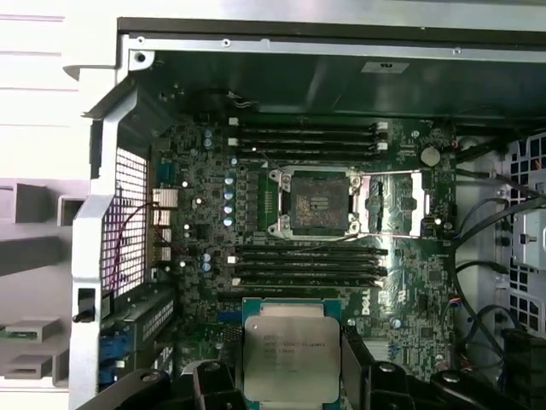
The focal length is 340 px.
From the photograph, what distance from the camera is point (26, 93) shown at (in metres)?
0.36

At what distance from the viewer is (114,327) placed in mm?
229

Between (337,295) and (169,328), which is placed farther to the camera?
(337,295)

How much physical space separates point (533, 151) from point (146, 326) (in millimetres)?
388

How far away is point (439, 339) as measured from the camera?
1.139ft

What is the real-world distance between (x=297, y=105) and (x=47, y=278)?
315 millimetres

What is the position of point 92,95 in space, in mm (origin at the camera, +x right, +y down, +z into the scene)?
(-105, -67, 197)

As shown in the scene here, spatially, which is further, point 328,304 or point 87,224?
point 87,224

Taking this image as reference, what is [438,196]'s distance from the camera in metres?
0.35

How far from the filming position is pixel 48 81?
0.36 metres

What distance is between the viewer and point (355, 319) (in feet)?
1.13

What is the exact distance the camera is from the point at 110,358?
0.739ft

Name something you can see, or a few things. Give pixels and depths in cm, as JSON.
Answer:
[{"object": "socket", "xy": [317, 202], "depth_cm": 34.5}, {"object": "cpu", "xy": [290, 357], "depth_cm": 15.0}]

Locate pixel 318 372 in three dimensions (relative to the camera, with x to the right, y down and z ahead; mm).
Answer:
(21, 73, 150)

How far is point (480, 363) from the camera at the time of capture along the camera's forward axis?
35.2 centimetres

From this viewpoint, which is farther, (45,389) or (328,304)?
(45,389)

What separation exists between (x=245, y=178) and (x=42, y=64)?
257 mm

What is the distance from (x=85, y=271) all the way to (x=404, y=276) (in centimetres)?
29.1
